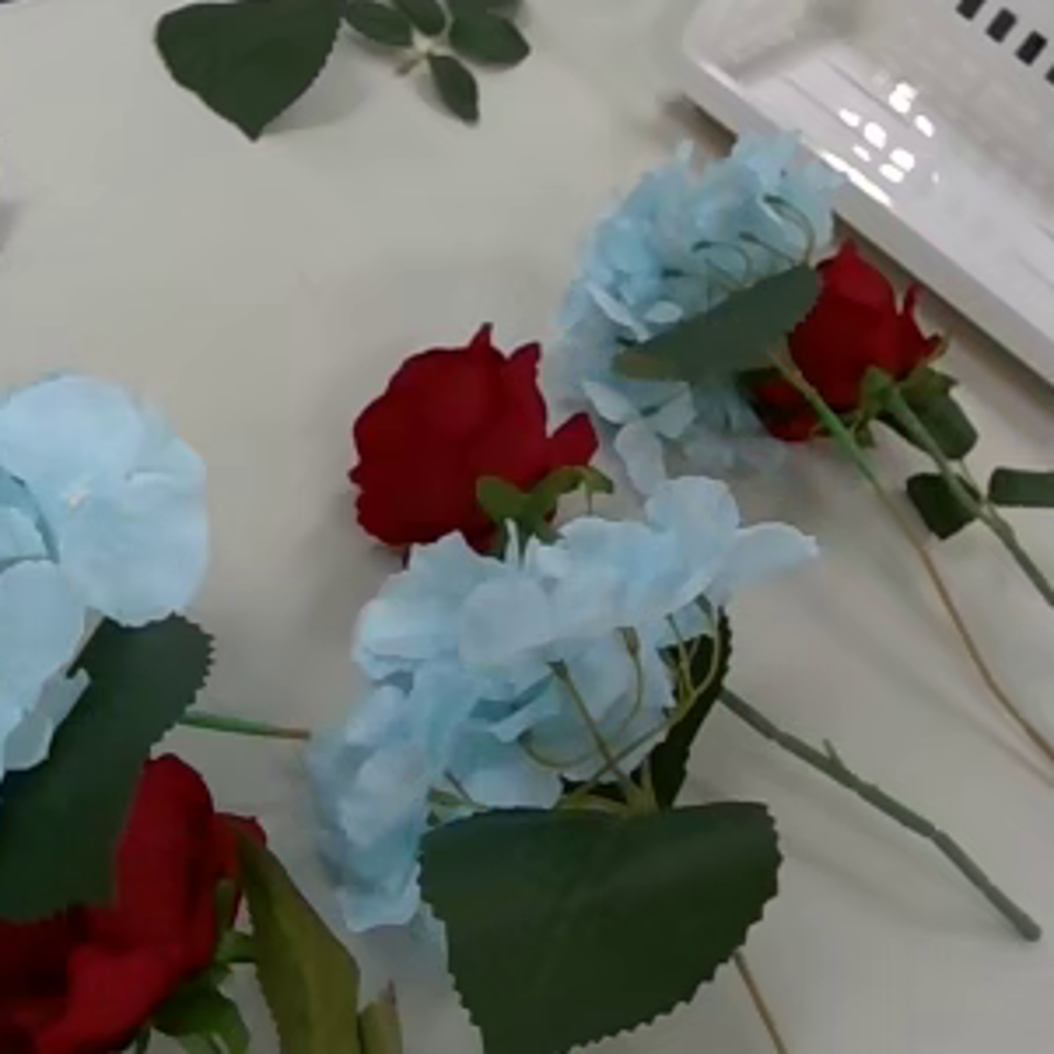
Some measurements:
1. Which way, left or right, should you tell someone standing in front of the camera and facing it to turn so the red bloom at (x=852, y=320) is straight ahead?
left
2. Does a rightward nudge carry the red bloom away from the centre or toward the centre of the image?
away from the centre
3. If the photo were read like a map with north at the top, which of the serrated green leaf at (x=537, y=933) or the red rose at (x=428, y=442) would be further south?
the serrated green leaf
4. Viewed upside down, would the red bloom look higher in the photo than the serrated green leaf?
no
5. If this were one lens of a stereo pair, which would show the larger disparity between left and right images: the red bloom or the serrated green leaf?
the serrated green leaf
